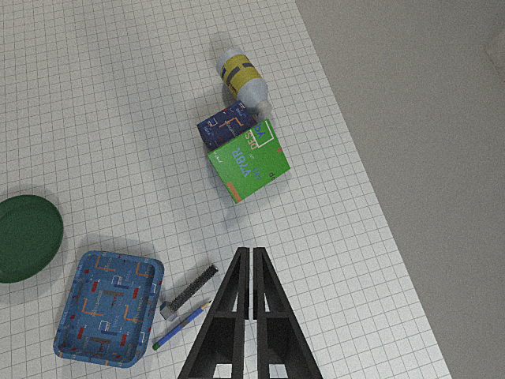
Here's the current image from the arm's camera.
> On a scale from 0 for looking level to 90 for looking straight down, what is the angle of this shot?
75 degrees.
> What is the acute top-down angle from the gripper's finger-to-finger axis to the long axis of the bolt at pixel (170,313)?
43 degrees.
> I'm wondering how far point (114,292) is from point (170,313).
0.100 m.
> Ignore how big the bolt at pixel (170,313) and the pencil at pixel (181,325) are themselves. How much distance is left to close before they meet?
0.011 m.
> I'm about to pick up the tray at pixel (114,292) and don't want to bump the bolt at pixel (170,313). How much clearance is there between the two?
0.009 m.
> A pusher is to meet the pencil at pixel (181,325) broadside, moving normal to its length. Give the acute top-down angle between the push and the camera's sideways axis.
48 degrees.
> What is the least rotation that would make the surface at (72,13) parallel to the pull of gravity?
90 degrees.
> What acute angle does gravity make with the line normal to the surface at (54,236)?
0 degrees.
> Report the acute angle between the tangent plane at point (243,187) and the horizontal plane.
38 degrees.
